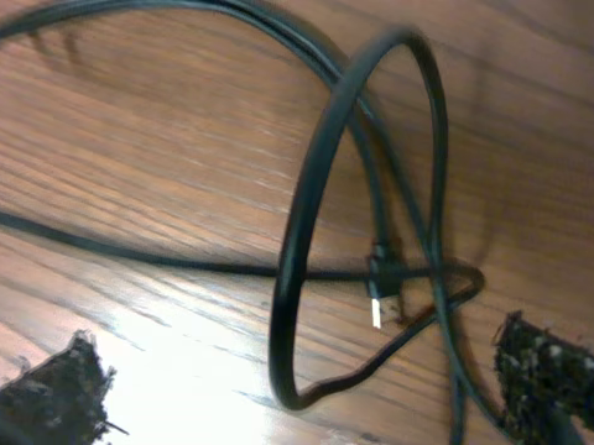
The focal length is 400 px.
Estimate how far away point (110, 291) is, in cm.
18.9
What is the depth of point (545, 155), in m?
0.164
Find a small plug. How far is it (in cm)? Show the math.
Pixel: (385, 282)
Edge pixels: (384, 244), (384, 323)
Apparent size = 323 - 244 = 79 px
True size ≈ 3.4 cm
Depth = focal length × true size / apparent size = 400 × 3.4 / 79 = 17.2 cm
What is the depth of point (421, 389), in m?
0.173
